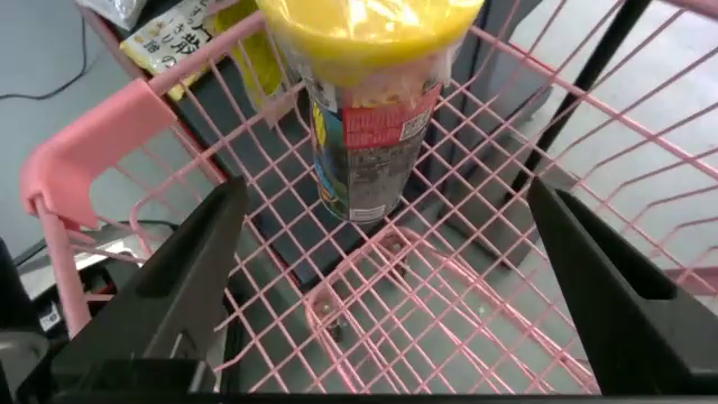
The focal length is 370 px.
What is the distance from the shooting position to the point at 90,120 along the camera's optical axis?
20.9 cm

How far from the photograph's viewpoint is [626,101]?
3.177 ft

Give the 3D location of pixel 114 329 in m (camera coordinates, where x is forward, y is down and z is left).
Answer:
(0.071, 0.026, 0.048)

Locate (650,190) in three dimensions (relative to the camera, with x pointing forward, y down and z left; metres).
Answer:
(0.906, -0.024, -0.723)

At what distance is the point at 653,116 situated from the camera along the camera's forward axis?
94.2 centimetres

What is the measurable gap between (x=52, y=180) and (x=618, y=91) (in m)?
1.19

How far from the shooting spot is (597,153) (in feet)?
3.11

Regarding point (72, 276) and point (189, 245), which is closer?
point (189, 245)

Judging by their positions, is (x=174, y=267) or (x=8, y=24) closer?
(x=174, y=267)

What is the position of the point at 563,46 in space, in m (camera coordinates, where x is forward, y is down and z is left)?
(1.051, -0.443, -0.588)

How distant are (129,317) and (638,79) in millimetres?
1255

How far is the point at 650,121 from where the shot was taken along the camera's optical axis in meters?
0.94

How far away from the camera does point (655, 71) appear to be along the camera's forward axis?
98.0cm

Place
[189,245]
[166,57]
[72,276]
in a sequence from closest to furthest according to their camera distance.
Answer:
[189,245] → [72,276] → [166,57]

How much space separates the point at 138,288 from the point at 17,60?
152.8 centimetres

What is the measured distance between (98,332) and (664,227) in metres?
1.13

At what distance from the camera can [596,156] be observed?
37.42 inches

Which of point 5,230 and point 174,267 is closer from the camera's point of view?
point 174,267

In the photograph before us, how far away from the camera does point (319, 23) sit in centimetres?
12.0

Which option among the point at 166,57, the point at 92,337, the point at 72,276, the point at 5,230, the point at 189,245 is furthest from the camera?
the point at 5,230

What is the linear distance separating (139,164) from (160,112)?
881 millimetres

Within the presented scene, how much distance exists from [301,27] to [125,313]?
0.319 ft

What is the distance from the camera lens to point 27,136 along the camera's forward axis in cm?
101.7
